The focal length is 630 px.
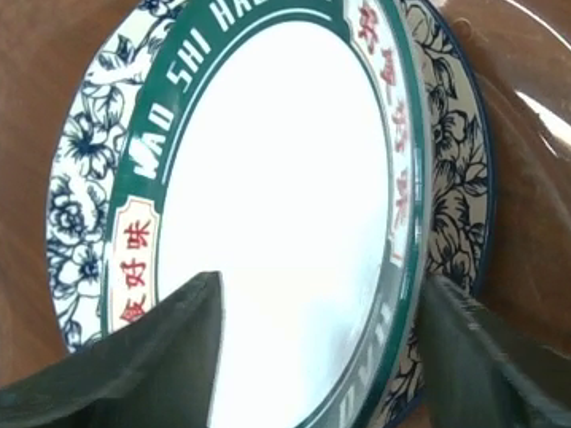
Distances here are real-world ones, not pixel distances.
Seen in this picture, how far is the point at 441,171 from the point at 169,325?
0.429 feet

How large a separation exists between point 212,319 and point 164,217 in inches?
5.47

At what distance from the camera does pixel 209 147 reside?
0.248m

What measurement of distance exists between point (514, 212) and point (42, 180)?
0.867 ft

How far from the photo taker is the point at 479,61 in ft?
0.732

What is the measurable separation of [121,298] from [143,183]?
0.050 m

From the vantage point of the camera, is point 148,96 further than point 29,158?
No

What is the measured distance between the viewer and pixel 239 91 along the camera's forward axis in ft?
0.784

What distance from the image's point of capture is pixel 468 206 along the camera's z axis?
0.198m

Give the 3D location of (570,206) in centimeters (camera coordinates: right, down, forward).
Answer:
(9.4, -0.3, 20.1)

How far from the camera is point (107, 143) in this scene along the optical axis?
28.9 cm

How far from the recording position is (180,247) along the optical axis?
10.12 inches

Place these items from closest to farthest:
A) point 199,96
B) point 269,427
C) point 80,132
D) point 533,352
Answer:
point 533,352
point 269,427
point 199,96
point 80,132

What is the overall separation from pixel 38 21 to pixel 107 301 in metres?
0.201

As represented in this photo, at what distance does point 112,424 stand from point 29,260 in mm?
314

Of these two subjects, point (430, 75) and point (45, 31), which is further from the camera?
point (45, 31)

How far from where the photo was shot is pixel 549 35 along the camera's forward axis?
21.0 centimetres

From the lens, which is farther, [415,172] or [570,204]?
[570,204]

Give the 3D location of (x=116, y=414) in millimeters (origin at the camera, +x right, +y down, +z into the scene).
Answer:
(-20, 23, 74)

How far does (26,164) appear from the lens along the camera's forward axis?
0.373m

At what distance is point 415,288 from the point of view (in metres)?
0.134

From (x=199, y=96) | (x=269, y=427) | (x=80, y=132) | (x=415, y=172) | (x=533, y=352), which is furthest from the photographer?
(x=80, y=132)

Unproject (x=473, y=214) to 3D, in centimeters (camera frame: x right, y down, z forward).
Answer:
(6.0, 0.0, 19.6)
